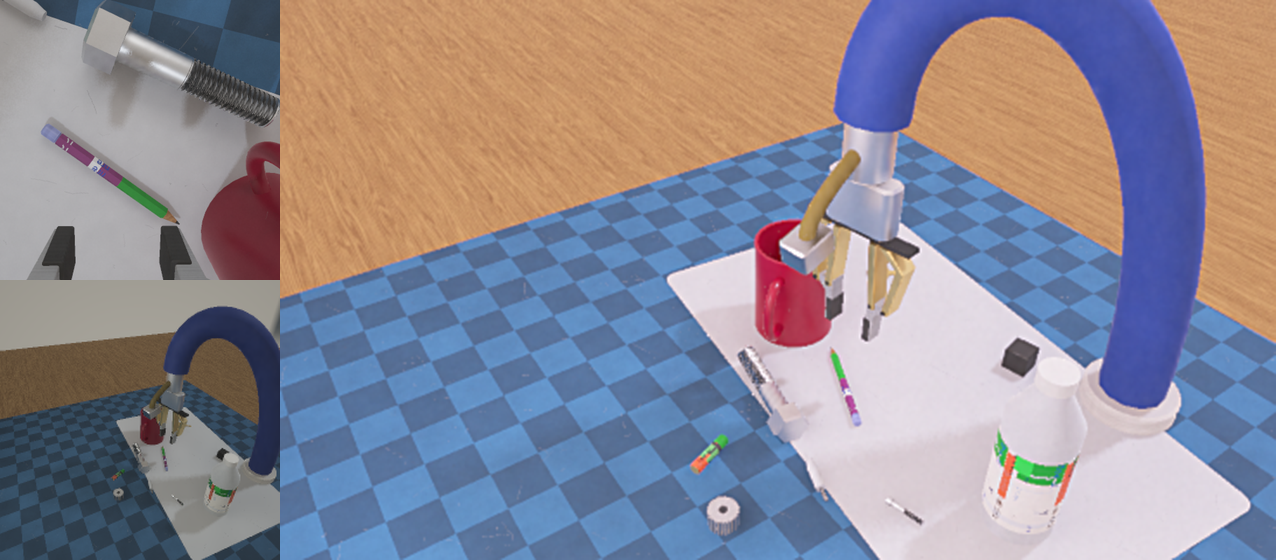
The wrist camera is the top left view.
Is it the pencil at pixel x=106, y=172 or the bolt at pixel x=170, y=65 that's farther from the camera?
the pencil
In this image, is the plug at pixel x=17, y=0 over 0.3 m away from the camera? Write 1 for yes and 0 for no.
0
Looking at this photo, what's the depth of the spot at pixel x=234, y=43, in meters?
0.182 m
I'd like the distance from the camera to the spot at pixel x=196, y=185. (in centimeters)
19.7 cm
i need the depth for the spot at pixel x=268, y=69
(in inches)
7.3 in
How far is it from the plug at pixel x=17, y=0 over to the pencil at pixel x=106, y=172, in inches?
4.4 in
